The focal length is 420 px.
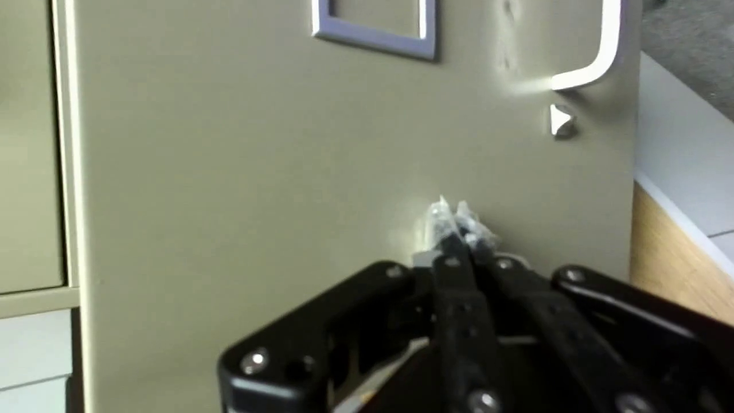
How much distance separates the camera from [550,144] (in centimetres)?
21.7

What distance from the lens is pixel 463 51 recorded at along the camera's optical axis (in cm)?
19.6

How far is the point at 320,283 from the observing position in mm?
178

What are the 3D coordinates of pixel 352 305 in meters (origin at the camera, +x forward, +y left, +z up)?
(0.104, 0.004, -0.024)

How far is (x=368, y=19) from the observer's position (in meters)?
0.18

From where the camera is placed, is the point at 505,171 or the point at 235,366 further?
the point at 505,171

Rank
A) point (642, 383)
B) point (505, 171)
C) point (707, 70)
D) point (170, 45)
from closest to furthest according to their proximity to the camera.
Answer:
point (642, 383) < point (170, 45) < point (505, 171) < point (707, 70)

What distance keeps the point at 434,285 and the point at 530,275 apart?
3.0cm

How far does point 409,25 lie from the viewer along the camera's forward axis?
0.19 m

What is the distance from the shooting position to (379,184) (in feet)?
0.61

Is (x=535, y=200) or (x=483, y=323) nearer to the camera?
(x=483, y=323)

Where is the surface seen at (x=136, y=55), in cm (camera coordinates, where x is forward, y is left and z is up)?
(14.7, 8.1, 5.3)

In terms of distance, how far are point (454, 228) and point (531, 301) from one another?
2.17 inches

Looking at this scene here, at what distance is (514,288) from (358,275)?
0.04m

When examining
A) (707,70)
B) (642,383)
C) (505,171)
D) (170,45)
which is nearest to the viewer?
(642,383)

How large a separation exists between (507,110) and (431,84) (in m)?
0.04

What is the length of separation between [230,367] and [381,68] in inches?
5.48

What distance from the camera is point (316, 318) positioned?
0.326ft

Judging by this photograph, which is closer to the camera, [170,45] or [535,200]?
[170,45]

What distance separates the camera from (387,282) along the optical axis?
0.375 feet

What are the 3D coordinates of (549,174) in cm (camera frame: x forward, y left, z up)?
(21.8, -9.3, 1.8)

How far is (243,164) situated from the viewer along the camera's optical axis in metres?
0.16

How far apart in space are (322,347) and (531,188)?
0.16 meters
